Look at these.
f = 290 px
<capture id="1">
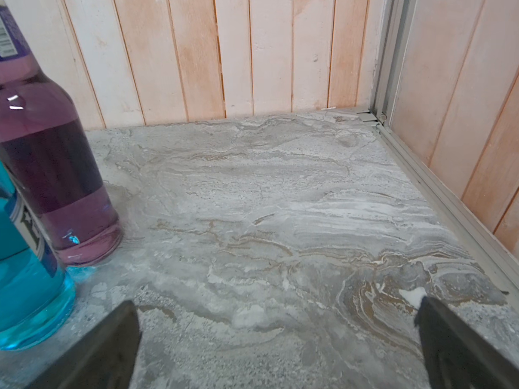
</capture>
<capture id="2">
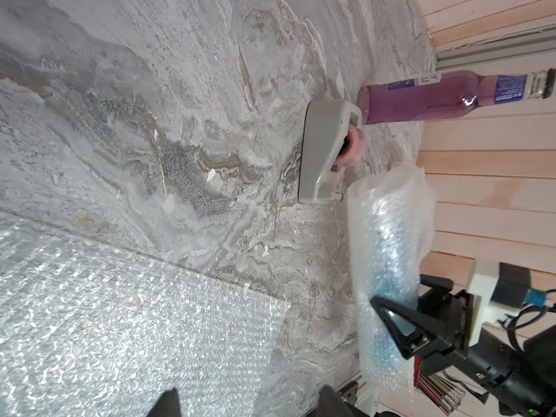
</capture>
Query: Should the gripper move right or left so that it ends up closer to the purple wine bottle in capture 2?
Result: Right.
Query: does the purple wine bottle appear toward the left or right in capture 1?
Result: Left.
